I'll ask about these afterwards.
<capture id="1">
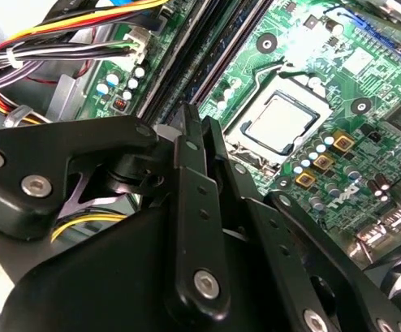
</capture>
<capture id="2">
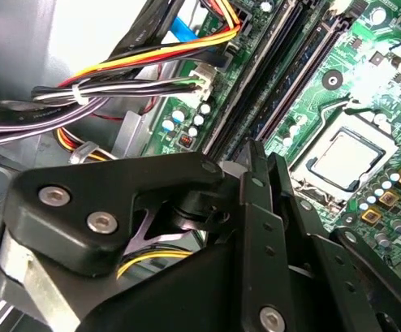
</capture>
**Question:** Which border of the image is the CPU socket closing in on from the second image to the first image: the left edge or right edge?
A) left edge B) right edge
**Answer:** A

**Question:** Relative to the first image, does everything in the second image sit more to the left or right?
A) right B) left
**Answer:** A

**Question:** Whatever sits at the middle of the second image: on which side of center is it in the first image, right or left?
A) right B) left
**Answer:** B

